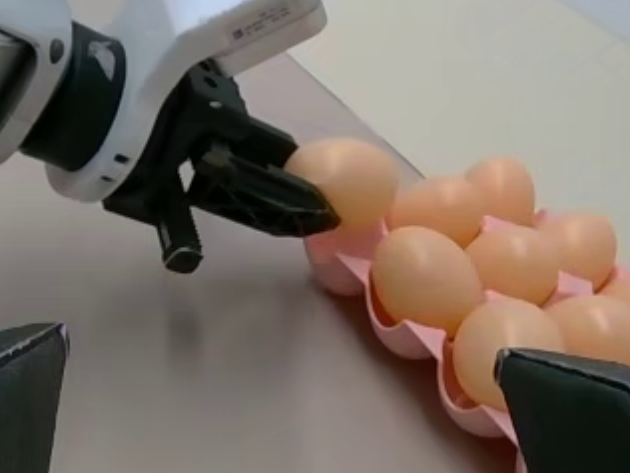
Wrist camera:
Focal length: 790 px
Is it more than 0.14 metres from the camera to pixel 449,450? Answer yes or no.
yes

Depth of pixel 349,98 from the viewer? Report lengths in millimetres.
About 524 millimetres from the camera.

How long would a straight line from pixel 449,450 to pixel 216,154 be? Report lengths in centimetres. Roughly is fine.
Roughly 15 centimetres.

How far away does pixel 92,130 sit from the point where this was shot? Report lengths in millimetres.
Approximately 263 millimetres.

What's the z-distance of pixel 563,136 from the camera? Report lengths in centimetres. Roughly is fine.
It's 57 centimetres away.

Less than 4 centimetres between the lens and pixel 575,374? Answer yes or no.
no

